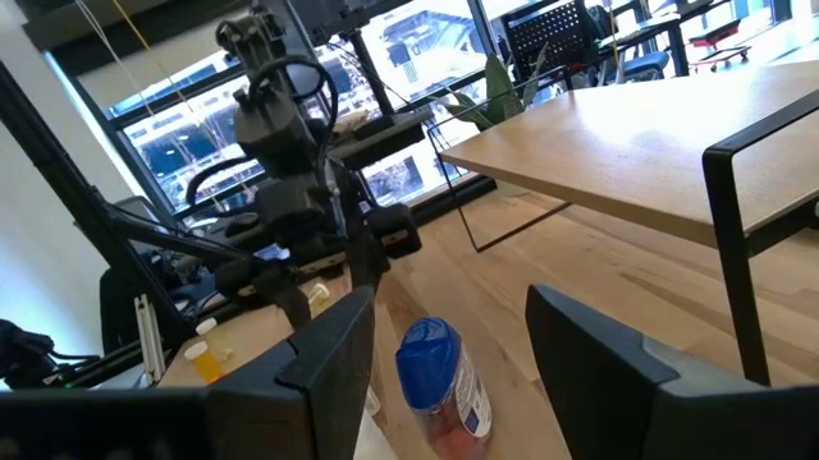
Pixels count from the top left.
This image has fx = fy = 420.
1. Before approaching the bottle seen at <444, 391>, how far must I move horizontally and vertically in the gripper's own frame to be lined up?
The gripper should go 0.3 in to the right and 5.0 in down.
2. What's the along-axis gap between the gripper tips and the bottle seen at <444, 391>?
The bottle seen at <444, 391> is 4.3 in ahead.
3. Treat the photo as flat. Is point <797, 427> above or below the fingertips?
Point <797, 427> appears below the fingertips in the photo.
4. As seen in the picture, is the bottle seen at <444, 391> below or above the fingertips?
The bottle seen at <444, 391> appears below the fingertips in the picture.
